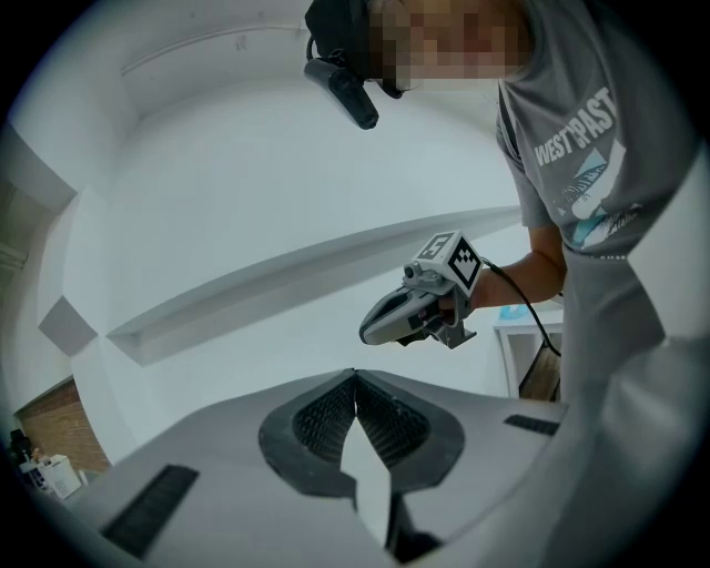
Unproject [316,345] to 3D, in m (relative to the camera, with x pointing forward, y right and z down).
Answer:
(0.594, -0.145, 0.231)

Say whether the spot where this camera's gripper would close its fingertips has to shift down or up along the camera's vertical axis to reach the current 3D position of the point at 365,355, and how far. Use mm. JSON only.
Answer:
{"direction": "down", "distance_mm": 236}

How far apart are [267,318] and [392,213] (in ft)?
1.95

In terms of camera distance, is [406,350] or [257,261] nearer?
[257,261]

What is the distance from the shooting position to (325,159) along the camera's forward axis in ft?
1.72

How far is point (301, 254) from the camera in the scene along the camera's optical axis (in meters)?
0.53

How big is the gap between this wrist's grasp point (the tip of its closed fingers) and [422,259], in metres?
0.18

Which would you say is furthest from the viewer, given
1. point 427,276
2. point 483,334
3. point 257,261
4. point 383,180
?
point 483,334

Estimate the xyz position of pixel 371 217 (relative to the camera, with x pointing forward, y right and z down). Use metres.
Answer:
(0.557, 0.053, -0.228)

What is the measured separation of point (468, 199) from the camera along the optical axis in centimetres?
74.7

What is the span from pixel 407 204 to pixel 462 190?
426 mm

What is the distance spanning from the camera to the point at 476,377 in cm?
81.3

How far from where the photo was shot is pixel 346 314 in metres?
0.64

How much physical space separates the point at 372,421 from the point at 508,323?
124.5cm

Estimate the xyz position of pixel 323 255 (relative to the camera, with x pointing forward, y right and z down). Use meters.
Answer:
(0.622, -0.122, -0.106)

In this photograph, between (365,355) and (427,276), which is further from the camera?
(365,355)

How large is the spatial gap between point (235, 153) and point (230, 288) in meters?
0.49

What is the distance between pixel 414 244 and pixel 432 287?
602 millimetres

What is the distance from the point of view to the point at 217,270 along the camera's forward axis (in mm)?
410

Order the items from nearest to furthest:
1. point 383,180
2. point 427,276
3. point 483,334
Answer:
point 427,276
point 383,180
point 483,334

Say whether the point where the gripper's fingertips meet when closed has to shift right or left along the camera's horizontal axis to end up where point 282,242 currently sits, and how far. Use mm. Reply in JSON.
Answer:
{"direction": "left", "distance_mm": 226}

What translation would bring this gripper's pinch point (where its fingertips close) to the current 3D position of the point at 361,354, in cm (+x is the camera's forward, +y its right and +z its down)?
(52.6, 1.3, 22.9)

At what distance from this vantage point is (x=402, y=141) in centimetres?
65.2

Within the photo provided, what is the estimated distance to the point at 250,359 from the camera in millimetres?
518

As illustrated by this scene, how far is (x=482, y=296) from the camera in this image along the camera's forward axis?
25.0cm

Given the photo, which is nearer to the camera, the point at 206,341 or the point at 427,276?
the point at 427,276

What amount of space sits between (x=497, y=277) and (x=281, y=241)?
53.3 centimetres
